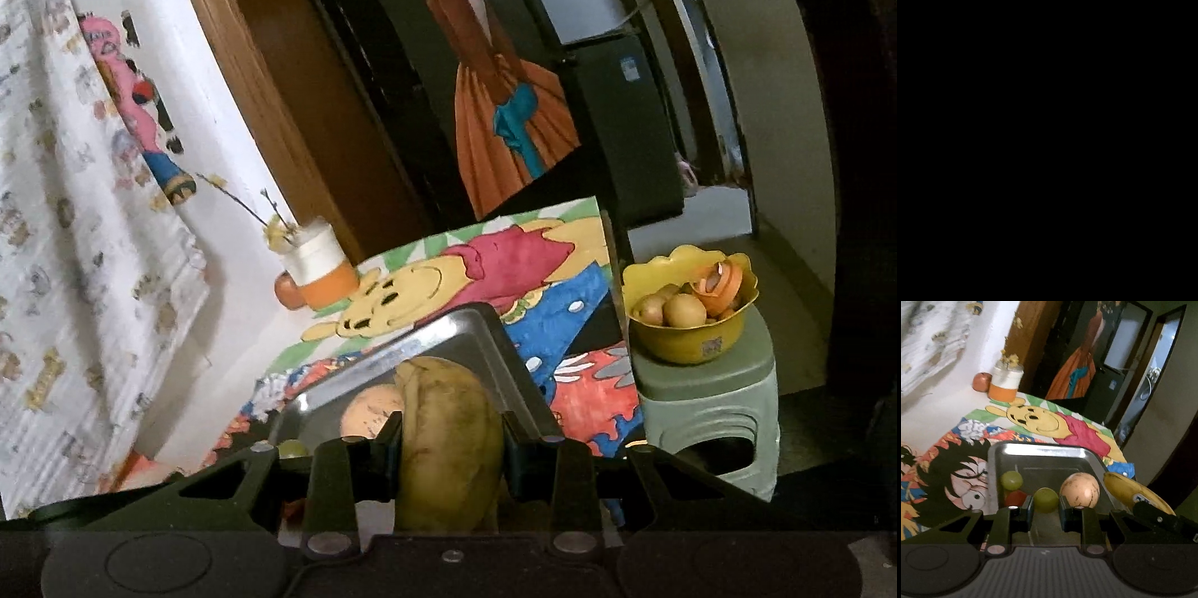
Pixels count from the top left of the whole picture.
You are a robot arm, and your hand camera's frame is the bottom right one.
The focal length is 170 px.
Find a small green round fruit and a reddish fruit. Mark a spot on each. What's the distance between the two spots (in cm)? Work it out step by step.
Small green round fruit: at (1046, 499), depth ≈ 14.4 cm
Reddish fruit: at (981, 382), depth ≈ 43.4 cm
Gap across the image ≈ 32.2 cm
Depth gap = 43.4 - 14.4 = 29.0 cm
Straight-line distance = √(gap across the image² + depth gap²) = √(32.2² + 29.0²) = 43.3 cm
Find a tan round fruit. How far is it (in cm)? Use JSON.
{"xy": [1079, 489], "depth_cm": 20.1}
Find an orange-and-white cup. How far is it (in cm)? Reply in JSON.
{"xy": [1005, 386], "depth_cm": 40.5}
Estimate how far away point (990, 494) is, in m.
0.193
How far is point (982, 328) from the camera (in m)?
0.363
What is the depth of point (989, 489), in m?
0.198
